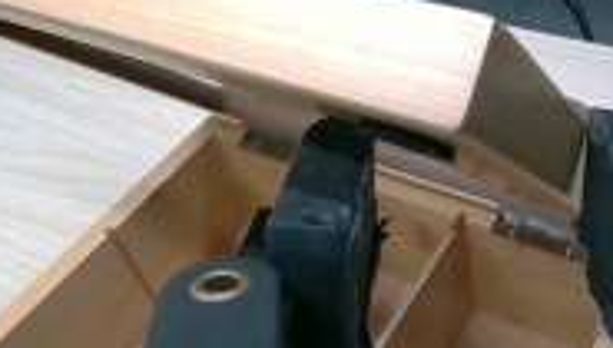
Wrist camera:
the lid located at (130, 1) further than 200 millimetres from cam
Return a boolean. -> false
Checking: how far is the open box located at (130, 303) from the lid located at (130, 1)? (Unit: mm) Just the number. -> 279
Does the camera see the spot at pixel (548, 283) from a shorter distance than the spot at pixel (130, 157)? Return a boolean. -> true
